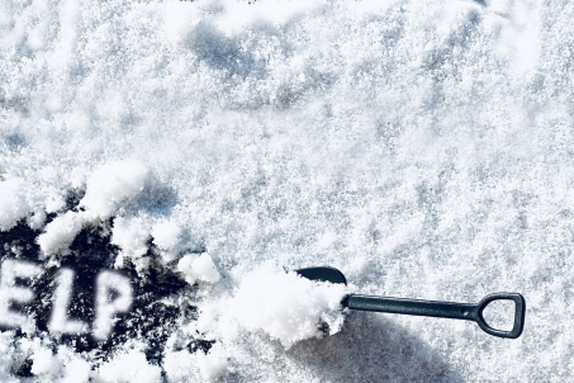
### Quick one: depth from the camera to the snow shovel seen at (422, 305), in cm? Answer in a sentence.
The z-distance from the camera to the snow shovel seen at (422, 305) is 54.6 cm.

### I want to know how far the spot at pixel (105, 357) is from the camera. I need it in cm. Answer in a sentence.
Looking through the camera, the spot at pixel (105, 357) is about 58.3 cm away.

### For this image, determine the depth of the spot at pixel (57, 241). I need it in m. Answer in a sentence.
The range from the camera to the spot at pixel (57, 241) is 0.586 m.

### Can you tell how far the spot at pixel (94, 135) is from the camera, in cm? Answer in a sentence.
The camera is separated from the spot at pixel (94, 135) by 60.0 cm.

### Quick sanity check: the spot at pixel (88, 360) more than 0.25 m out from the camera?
yes

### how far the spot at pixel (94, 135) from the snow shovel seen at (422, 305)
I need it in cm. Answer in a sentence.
The direct distance between the spot at pixel (94, 135) and the snow shovel seen at (422, 305) works out to 18.9 cm.

